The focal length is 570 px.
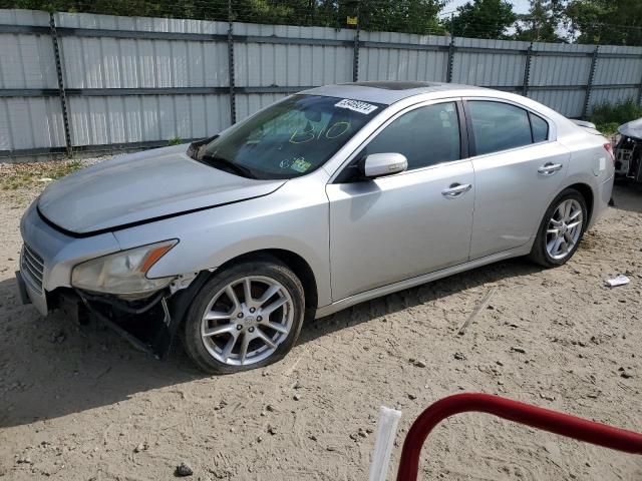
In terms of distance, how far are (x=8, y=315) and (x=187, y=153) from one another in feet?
5.57

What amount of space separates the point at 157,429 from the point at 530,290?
3160 millimetres

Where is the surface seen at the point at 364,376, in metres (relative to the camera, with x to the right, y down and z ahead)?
(0.26, 0.82, 3.41)

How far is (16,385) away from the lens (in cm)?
324

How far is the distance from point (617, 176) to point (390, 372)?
5.80 m

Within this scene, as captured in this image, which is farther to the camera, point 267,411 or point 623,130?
point 623,130

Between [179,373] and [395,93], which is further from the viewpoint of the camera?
[395,93]

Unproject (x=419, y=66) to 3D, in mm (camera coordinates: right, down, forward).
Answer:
(2164, -3812, 12438)

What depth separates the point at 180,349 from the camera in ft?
11.9

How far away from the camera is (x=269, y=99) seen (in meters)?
10.7

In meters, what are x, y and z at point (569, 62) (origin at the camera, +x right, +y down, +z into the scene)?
(6.64, -4.76, 15.19)

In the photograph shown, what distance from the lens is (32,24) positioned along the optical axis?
8.34 m

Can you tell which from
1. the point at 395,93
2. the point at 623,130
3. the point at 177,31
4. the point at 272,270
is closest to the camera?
the point at 272,270

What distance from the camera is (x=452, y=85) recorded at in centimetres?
448

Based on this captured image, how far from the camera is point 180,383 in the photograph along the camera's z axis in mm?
3291

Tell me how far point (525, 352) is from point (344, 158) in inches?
68.2

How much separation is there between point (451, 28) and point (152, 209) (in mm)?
11829

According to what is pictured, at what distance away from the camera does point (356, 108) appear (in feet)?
12.9

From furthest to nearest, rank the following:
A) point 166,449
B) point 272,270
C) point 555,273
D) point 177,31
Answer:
point 177,31, point 555,273, point 272,270, point 166,449

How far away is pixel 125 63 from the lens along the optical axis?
916 cm

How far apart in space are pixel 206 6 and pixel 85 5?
223 centimetres

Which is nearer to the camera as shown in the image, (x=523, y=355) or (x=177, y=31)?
(x=523, y=355)

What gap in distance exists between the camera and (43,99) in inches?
343
